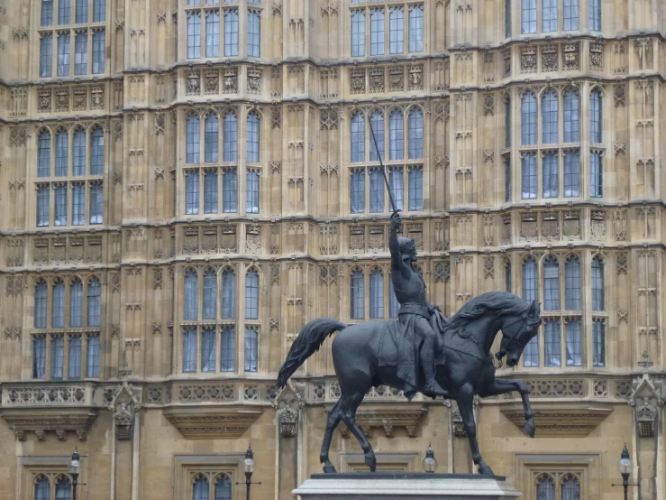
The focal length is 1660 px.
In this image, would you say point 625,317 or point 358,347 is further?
point 625,317

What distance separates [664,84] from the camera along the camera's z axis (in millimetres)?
44281

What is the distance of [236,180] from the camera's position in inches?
1805

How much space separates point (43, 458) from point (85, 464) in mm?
1244

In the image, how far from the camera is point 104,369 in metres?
46.9

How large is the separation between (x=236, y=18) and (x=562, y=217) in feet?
35.3

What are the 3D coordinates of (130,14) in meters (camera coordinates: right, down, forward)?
(-5.79, -6.70, 47.38)

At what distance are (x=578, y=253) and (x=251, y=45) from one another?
10923 millimetres

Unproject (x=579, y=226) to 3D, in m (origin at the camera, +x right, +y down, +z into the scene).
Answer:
(6.46, -0.62, 43.41)

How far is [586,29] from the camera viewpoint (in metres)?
43.9

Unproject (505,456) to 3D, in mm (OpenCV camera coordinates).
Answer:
(4485, 5366, 43250)

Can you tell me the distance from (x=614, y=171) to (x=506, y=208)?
9.72ft

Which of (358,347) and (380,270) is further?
(380,270)

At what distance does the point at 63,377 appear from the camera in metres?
47.5

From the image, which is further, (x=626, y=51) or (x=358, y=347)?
(x=626, y=51)

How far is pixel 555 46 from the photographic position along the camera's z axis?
4412 cm

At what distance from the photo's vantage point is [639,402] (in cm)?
4228

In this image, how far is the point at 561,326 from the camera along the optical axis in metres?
43.0

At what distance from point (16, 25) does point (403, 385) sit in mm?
26187

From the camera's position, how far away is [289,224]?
45781 mm

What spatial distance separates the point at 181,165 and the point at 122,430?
7496mm
